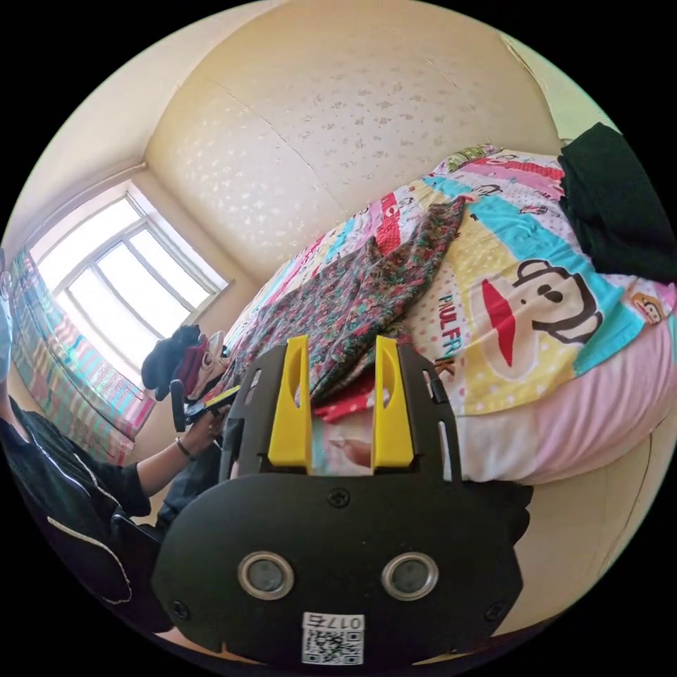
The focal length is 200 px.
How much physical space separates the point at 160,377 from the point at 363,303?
0.917 meters

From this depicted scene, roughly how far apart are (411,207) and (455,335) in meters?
0.828

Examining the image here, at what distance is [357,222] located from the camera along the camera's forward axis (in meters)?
1.235

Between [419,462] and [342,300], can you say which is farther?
[342,300]

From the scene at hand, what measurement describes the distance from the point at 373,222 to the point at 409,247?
29.87 inches

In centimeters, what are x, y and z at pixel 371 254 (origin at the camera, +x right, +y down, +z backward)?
(9.6, -25.5, -51.6)

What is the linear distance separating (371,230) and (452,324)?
0.838 metres

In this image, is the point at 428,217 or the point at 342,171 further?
the point at 342,171

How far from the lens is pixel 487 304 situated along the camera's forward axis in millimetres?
213

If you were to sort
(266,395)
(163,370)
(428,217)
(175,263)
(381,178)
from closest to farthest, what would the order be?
(266,395) < (428,217) < (163,370) < (381,178) < (175,263)

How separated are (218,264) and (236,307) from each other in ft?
1.832

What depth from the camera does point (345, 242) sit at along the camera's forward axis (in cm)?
100.9

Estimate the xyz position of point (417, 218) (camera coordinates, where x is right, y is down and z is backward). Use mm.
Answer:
(264, -419, -543)

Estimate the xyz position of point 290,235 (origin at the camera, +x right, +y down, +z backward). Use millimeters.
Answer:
(-453, -1083, -1742)

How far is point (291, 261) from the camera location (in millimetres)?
1761

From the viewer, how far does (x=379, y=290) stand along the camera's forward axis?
1.174ft

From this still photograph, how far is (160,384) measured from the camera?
67.8 cm

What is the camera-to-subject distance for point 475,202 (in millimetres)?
414

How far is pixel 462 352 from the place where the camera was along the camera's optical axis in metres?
0.187

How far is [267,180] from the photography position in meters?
1.335

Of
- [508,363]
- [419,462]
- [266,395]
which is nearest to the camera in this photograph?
[419,462]

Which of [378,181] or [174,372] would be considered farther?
[378,181]
